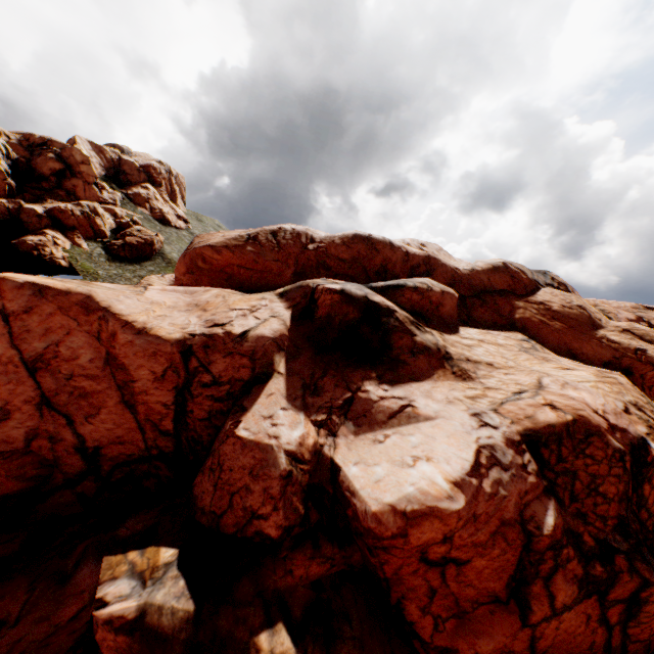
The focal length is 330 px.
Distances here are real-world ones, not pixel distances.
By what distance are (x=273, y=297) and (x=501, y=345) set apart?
1489cm

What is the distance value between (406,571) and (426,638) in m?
2.09

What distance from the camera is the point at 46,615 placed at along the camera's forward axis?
10.7m

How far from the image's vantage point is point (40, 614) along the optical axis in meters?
10.7

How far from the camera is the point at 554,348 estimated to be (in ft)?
77.8

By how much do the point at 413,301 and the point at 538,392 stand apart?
9.08 m

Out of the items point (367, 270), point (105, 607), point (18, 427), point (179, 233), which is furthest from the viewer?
point (179, 233)

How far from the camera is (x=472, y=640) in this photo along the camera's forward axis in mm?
10508

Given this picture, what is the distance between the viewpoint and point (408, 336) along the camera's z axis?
18328mm

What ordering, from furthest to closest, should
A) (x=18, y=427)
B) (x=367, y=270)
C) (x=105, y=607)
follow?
(x=367, y=270)
(x=18, y=427)
(x=105, y=607)

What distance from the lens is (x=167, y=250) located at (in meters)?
61.4

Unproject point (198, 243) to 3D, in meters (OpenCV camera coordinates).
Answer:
(-10.79, -7.01, 27.52)

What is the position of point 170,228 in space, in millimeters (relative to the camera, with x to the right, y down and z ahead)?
(-35287, -22184, 73562)

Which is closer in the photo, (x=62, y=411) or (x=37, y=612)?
(x=37, y=612)

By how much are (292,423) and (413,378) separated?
6830 millimetres

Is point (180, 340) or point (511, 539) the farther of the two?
point (180, 340)

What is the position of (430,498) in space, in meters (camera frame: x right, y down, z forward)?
(3.33, 5.49, 10.48)

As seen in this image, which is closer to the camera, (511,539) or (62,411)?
(511,539)

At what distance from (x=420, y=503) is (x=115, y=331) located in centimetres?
1487

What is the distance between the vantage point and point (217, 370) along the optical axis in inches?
639

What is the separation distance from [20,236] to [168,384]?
5340 cm

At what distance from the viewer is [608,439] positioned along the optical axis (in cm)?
1253

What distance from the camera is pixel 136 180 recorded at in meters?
73.4
